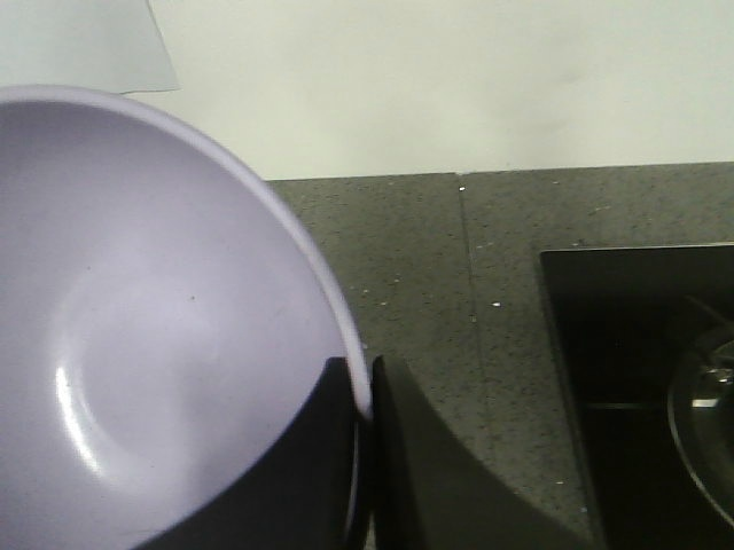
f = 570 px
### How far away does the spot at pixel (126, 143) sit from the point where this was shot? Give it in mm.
130

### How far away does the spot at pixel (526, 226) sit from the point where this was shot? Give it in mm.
508

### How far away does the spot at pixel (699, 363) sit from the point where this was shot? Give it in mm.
398

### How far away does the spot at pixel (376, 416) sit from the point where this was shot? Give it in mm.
99

